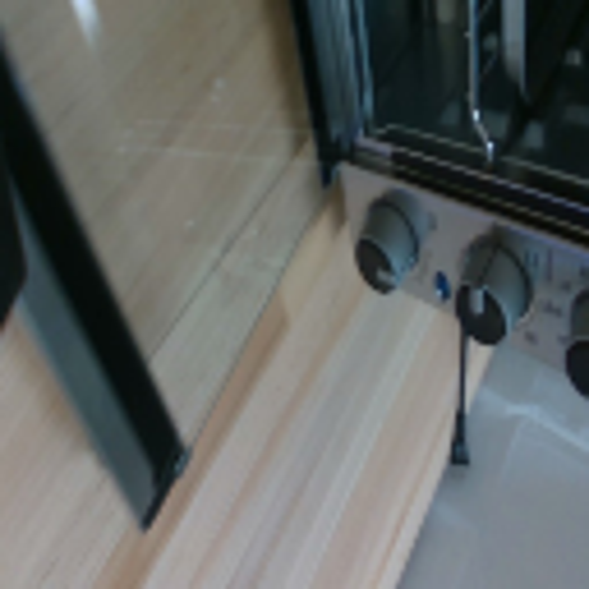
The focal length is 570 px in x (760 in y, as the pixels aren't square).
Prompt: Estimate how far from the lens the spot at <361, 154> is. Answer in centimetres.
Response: Roughly 34 centimetres.

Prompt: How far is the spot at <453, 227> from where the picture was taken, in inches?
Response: Roughly 12 inches.

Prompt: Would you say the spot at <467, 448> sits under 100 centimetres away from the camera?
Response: Yes.

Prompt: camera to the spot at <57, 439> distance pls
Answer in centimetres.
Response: Roughly 26 centimetres.

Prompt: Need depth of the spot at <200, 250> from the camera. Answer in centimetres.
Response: Roughly 30 centimetres.

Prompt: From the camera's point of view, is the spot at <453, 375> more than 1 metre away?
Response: No.

